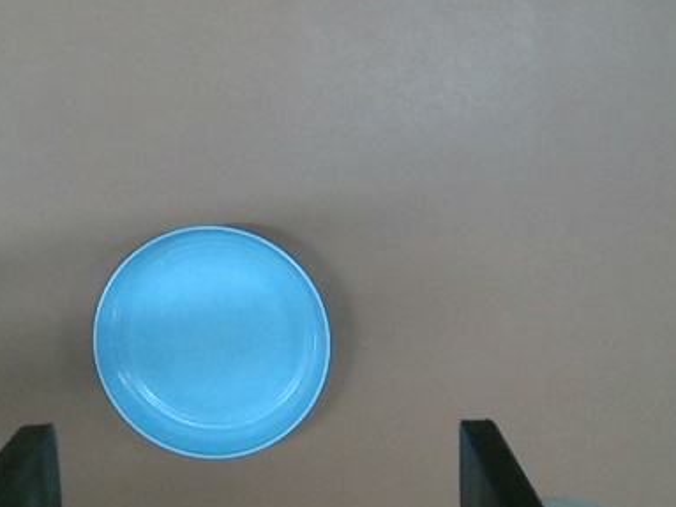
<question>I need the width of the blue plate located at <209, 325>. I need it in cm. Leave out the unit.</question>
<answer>19.6</answer>
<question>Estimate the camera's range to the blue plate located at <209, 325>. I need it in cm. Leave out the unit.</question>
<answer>58.4</answer>
